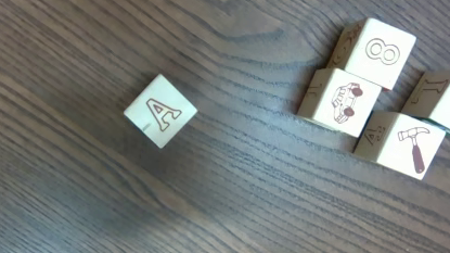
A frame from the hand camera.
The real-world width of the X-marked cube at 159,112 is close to 2.8 cm.
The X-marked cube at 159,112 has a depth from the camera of 19.4 cm.
